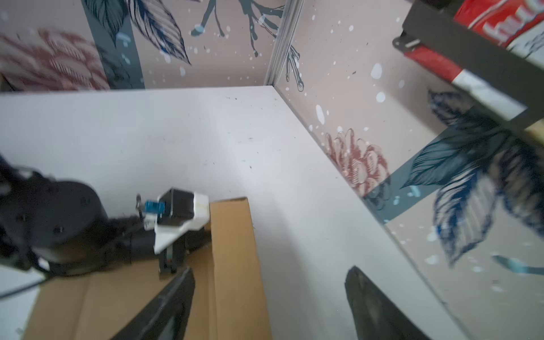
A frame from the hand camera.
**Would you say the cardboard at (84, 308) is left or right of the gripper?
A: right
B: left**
B

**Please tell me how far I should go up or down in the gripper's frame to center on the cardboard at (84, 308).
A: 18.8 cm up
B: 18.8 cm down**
B

